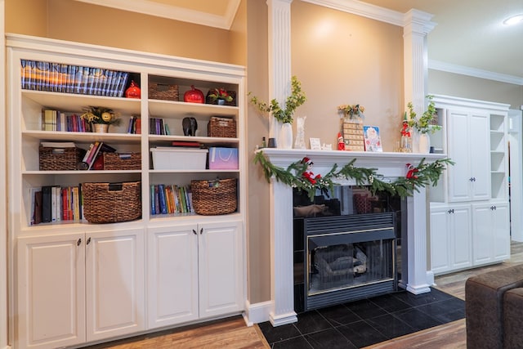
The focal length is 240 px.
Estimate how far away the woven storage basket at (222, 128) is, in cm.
211.0
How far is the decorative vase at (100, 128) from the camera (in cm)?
191.5
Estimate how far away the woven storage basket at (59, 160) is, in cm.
181.4
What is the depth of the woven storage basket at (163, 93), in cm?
199.3
